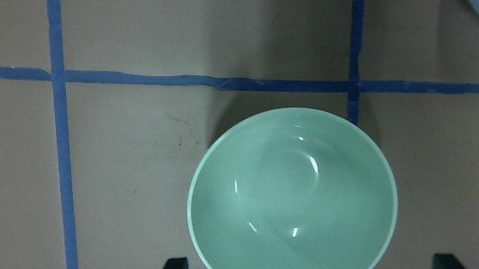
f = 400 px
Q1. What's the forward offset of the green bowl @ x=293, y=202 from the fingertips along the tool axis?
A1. about 18.7 cm

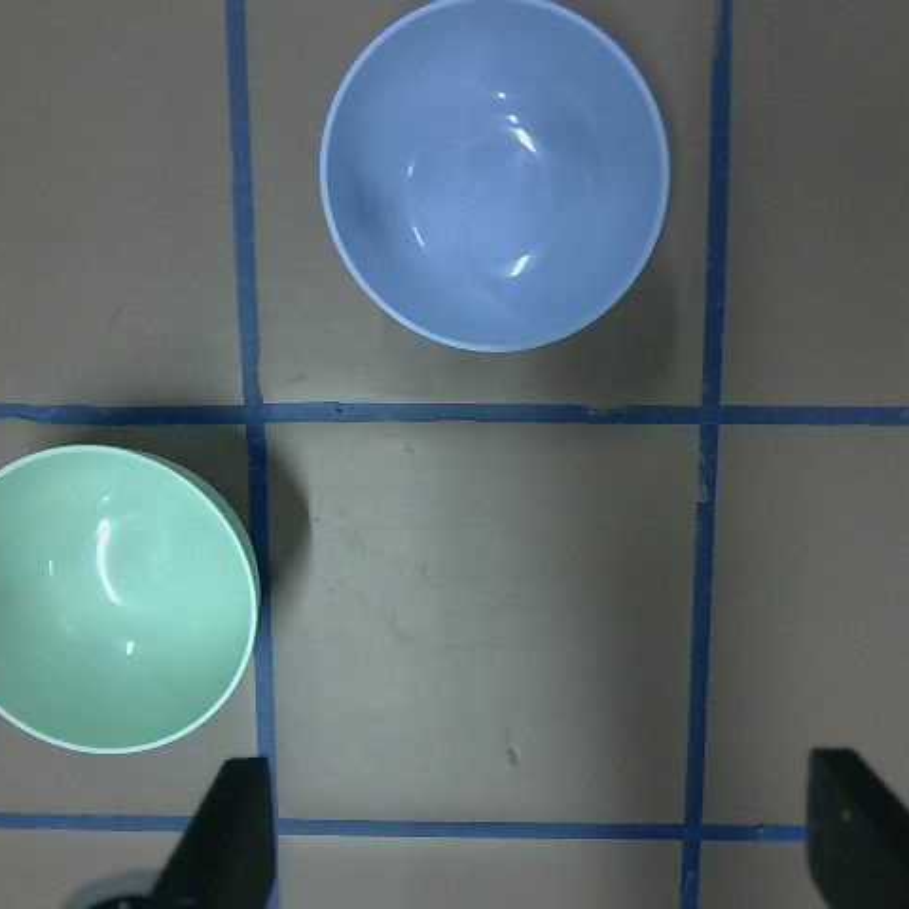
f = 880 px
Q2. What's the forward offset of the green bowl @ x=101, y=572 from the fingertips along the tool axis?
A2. about 30.8 cm

